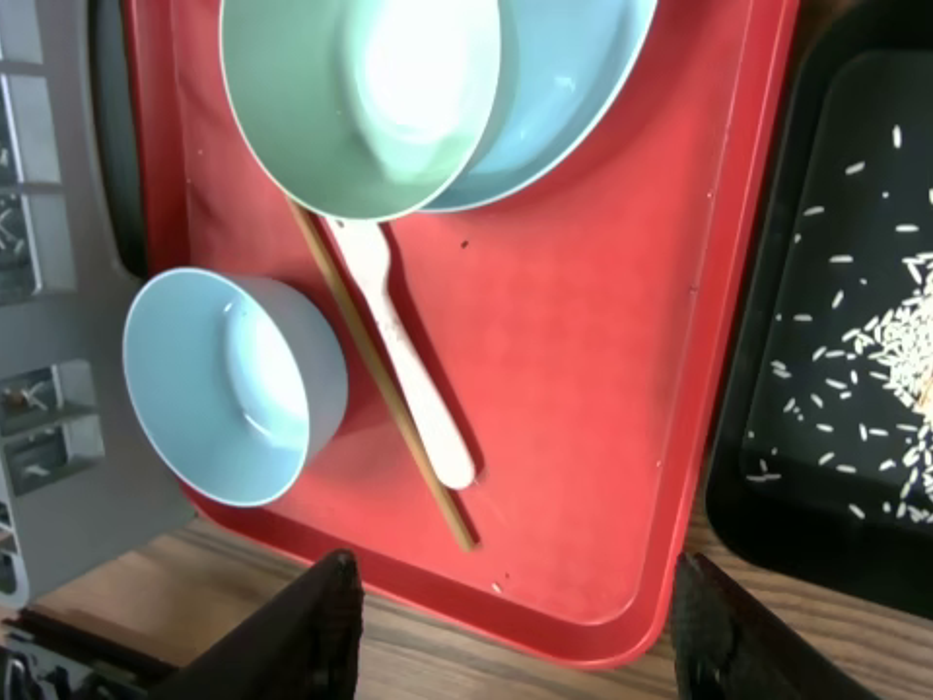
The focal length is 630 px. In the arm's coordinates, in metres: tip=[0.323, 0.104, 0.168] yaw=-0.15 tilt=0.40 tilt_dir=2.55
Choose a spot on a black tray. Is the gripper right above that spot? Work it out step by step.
Black tray: pixel (782, 522)
Spot straight below the gripper: (674, 331)
Error right in the image ≈ 0.048 m
Error up in the image ≈ -0.070 m
Image right, in the arm's axes = (cos(yaw), sin(yaw)) = (cos(-0.15), sin(-0.15)) = (0.989, -0.149)
Image up, in the arm's axes = (-sin(yaw), cos(yaw)) = (0.149, 0.989)
Move = error right * image right + error up * image up = 0.048 * (0.989, -0.149) + (-0.070) * (0.149, 0.989) = (0.037, -0.076) m
New position = tip + move = (0.323, 0.104) + (0.037, -0.076) = (0.360, 0.028) m
Length of the move = sqrt(0.037^2 + (-0.076)^2) = 0.085 m
Lined up (within 0.02 m)? 0.085 >= 0.02, so no
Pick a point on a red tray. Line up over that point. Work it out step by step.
Red tray: pixel (566, 284)
Spot straight below the gripper: (674, 331)
Error right in the image ≈ -0.045 m
Error up in the image ≈ 0.015 m
Image right, in the arm's axes = (cos(yaw), sin(yaw)) = (cos(-0.15), sin(-0.15)) = (0.989, -0.149)
Image up, in the arm's axes = (-sin(yaw), cos(yaw)) = (0.149, 0.989)
Move = error right * image right + error up * image up = -0.045 * (0.989, -0.149) + 0.015 * (0.149, 0.989) = (-0.042, 0.022) m
New position = tip + move = (0.323, 0.104) + (-0.042, 0.022) = (0.281, 0.126) m
Length of the move = sqrt((-0.042)^2 + 0.022^2) = 0.047 m
Already lined up (within 0.02 m)? 0.047 >= 0.02, so no
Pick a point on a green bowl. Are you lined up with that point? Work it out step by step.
Green bowl: pixel (362, 76)
Spot straight below the gripper: (674, 331)
Error right in the image ≈ -0.137 m
Error up in the image ≈ 0.102 m
Image right, in the arm's axes = (cos(yaw), sin(yaw)) = (cos(-0.15), sin(-0.15)) = (0.989, -0.149)
Image up, in the arm's axes = (-sin(yaw), cos(yaw)) = (0.149, 0.989)
Move = error right * image right + error up * image up = -0.137 * (0.989, -0.149) + 0.102 * (0.149, 0.989) = (-0.120, 0.121) m
New position = tip + move = (0.323, 0.104) + (-0.120, 0.121) = (0.203, 0.225) m
Length of the move = sqrt((-0.120)^2 + 0.121^2) = 0.170 m
Lined up (within 0.02 m)? 0.170 >= 0.02, so no
